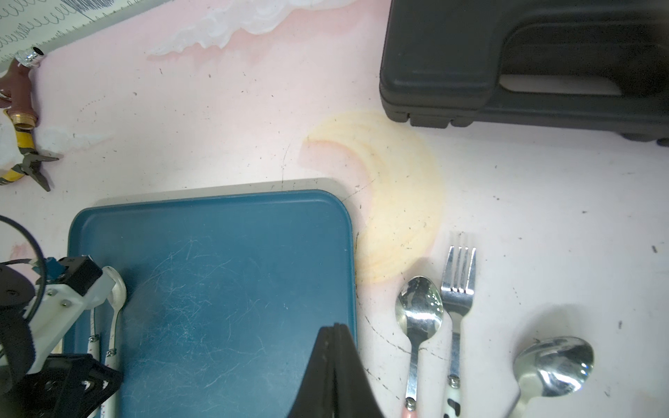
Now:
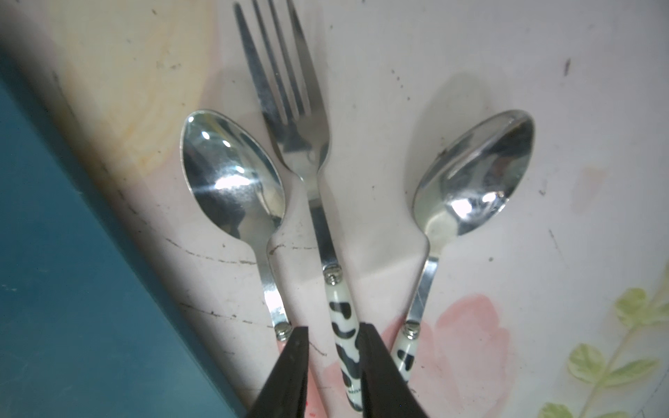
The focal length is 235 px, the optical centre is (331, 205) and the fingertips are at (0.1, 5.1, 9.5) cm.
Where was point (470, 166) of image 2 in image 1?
[553, 356]
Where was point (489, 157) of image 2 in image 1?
[562, 357]
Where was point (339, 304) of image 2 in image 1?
[454, 402]
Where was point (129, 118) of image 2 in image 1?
[378, 258]
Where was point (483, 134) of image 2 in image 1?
[562, 342]
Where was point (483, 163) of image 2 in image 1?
[559, 358]
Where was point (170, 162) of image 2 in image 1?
[386, 282]
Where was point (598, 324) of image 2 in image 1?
out of view
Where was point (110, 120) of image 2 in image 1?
[370, 256]
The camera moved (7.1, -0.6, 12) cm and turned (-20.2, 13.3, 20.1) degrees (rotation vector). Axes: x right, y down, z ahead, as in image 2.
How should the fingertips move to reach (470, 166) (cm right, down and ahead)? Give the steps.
Match in image 1: (553, 356)
Lens distortion: small, but non-square pixels can throw off triangulation
Depth by eye ≈ 8.0 cm
Right of the camera = (x - centre x) * depth / focal length = (470 - 331) * 8.0 / 235 = 4.7 cm
Down from the camera = (y - centre y) * depth / focal length = (166 - 205) * 8.0 / 235 = -1.3 cm
From the fingertips = (right, down, depth) - fingertips = (4.7, -1.3, 8.0) - (0.1, 5.1, 9.5) = (4.6, -6.4, -1.5) cm
Would closing now pinch that exact spot? no
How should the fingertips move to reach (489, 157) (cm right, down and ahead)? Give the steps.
Match in image 1: (562, 357)
Lens distortion: small, but non-square pixels can throw off triangulation
Depth by eye ≈ 7.8 cm
Right of the camera = (x - centre x) * depth / focal length = (489 - 331) * 7.8 / 235 = 5.2 cm
Down from the camera = (y - centre y) * depth / focal length = (157 - 205) * 7.8 / 235 = -1.6 cm
From the fingertips = (right, down, depth) - fingertips = (5.2, -1.6, 7.8) - (0.1, 5.1, 9.5) = (5.1, -6.7, -1.7) cm
Would closing now pinch that exact spot? no
